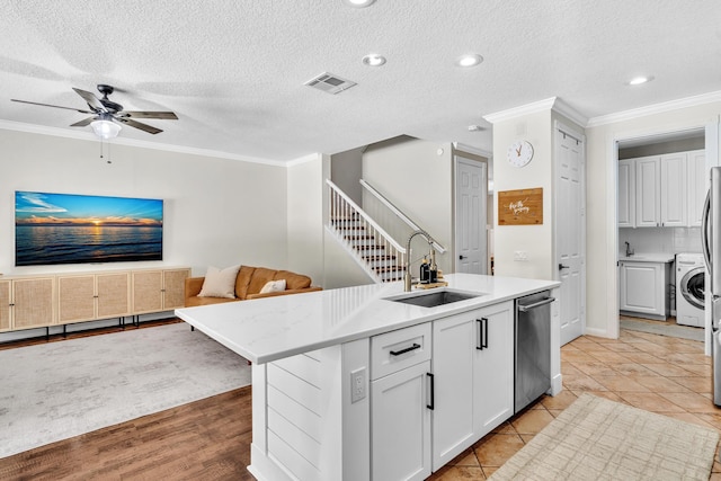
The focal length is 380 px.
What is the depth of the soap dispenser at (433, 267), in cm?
257.2
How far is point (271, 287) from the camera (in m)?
3.995
